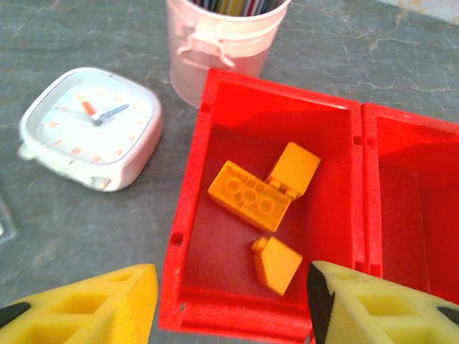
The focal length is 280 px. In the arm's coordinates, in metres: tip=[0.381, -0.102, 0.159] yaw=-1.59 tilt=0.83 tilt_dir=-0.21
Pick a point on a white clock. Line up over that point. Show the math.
White clock: pixel (90, 129)
Going straight down, the gripper lands at: (197, 277)
Gap right in the picture ≈ -0.090 m
Gap up in the picture ≈ 0.111 m
Picture right, in the arm's axes = (cos(yaw), sin(yaw)) = (cos(-1.59), sin(-1.59)) = (-0.019, -1.000)
Picture up, in the arm's axes = (-sin(yaw), cos(yaw)) = (1.000, -0.019)
Move = gap right × picture right + gap up × picture up = -0.090 × (-0.019, -1.000) + 0.111 × (1.000, -0.019) = (0.113, 0.088) m
Goal = tip + move = (0.381, -0.102) + (0.113, 0.088) = (0.494, -0.014) m
Distance to move = √(0.113² + 0.088²) = 0.143 m
Lined up already (within 0.02 m)? 0.143 ≥ 0.02, so no
